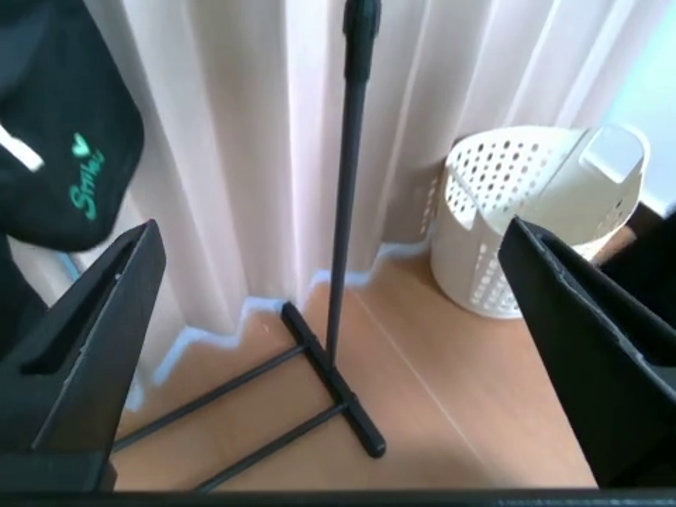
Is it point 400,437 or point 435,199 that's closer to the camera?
Point 400,437.
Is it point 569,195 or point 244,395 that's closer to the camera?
Point 244,395.
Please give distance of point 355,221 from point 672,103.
Around 33.5 inches.
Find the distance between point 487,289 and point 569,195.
Around 13.6 inches.
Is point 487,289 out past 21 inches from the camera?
Yes.
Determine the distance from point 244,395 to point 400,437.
Around 13.6 inches.
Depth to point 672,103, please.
Around 47.1 inches.
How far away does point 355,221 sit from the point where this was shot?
Around 41.7 inches.
